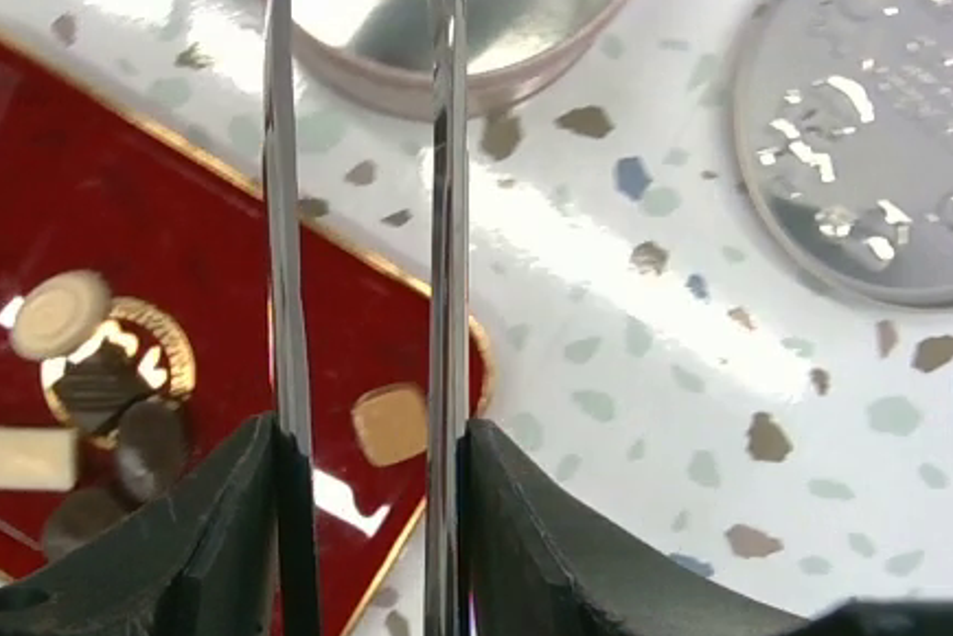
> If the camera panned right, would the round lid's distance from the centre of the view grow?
no
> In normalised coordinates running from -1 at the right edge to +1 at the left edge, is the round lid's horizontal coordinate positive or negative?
negative
